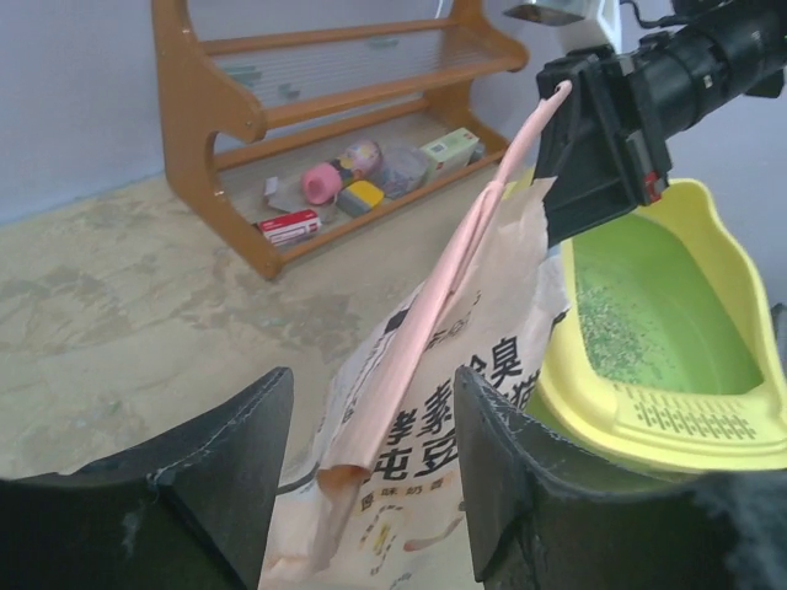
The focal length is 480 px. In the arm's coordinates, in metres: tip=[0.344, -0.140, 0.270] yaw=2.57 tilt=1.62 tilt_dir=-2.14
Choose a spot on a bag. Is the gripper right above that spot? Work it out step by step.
Bag: at (373, 498)
Going straight down, the gripper lands at: (373, 379)
Gap right in the image ~ 0.020 m
Gap up in the image ~ 0.004 m
Image right, in the arm's axes = (cos(yaw), sin(yaw)) = (cos(2.57), sin(2.57)) = (-0.841, 0.541)
Image up, in the arm's axes = (-sin(yaw), cos(yaw)) = (-0.541, -0.841)
Move = gap right * image right + gap up * image up = 0.020 * (-0.841, 0.541) + 0.004 * (-0.541, -0.841) = (-0.019, 0.007) m
New position = tip + move = (0.344, -0.140) + (-0.019, 0.007) = (0.325, -0.133) m
Length of the move = sqrt((-0.019)**2 + 0.007**2) = 0.02025 m
Lined up (within 0.02 m)? 0.02025 >= 0.02, so no
